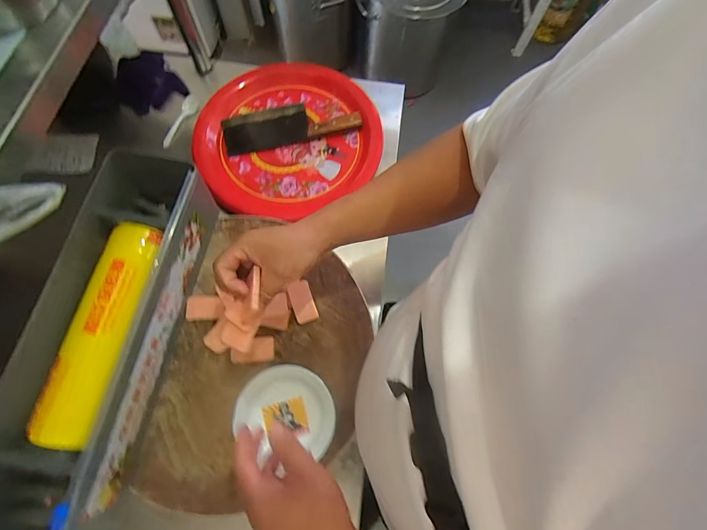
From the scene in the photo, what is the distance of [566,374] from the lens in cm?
17.7

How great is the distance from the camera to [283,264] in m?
0.413

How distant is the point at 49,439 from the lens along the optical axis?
15.21 inches

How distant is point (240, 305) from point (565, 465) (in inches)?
13.62

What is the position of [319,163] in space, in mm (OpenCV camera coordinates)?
(-70, -207, 729)

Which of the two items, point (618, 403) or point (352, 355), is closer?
point (618, 403)

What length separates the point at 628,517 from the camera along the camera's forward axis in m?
0.149

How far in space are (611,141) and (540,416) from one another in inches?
5.79

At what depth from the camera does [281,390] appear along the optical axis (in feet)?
1.648

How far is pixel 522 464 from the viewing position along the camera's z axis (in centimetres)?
19.5

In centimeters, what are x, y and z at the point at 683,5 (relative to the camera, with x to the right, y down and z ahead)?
(15.7, -12.4, 17.0)

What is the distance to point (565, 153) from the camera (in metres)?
0.200

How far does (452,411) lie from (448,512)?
7.4cm

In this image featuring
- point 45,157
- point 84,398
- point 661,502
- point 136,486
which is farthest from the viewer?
point 45,157

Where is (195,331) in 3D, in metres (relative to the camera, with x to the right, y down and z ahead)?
(-0.234, 0.099, 0.529)

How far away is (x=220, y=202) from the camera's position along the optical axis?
2.201ft

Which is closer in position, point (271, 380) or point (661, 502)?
point (661, 502)

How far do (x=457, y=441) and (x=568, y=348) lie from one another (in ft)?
0.365

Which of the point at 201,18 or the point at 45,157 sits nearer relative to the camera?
the point at 45,157

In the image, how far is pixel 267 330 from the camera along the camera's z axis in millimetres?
530

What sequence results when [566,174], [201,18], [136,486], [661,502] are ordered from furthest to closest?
[201,18] > [136,486] > [566,174] > [661,502]

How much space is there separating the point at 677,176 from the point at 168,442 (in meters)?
0.583

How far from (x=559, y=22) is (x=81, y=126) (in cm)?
233.5
